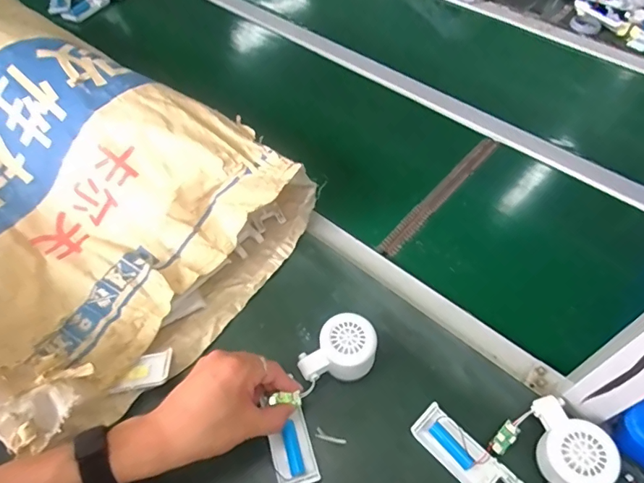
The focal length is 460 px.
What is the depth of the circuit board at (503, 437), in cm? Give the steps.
Endpoints: (512, 422), (489, 451)
Actual size ≈ 3.5 cm
Apparent size = sqrt((512 - 489)^2 + (451 - 422)^2) = 37 px
Depth = focal length * actual size / apparent size = 460 * 3.5 / 37 = 43.5 cm
